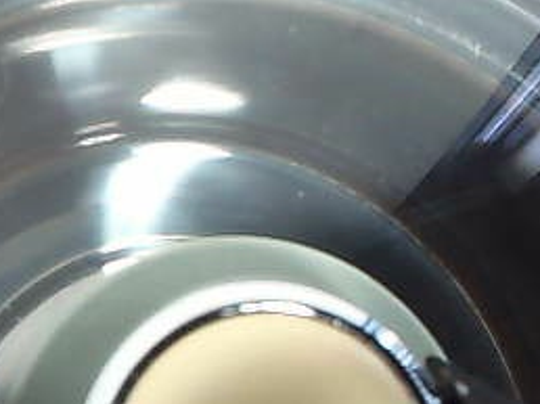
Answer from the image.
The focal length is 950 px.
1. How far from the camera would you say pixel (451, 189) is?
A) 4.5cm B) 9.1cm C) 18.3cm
C
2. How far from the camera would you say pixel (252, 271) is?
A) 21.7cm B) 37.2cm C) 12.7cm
C
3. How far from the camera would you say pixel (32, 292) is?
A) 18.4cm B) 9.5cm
A
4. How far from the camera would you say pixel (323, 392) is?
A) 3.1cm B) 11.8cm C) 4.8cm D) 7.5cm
B
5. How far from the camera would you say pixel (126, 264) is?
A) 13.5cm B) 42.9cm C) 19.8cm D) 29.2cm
A
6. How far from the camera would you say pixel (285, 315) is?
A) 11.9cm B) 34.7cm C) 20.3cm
A
